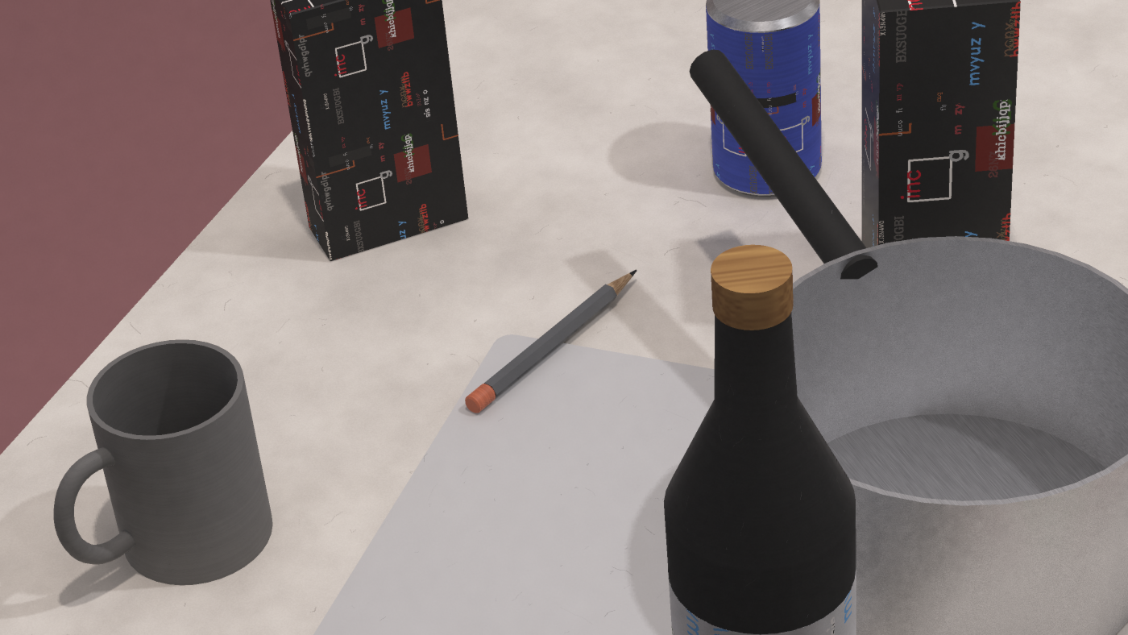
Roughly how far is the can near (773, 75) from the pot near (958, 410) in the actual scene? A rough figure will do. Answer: Roughly 24 cm.
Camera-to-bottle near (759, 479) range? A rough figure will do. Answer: 91 cm from the camera.
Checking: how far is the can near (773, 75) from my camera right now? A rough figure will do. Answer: I'd say 139 cm.
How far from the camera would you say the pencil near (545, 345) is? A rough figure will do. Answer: I'd estimate 133 cm.
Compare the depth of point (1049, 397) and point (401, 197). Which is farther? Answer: Looks like point (401, 197).
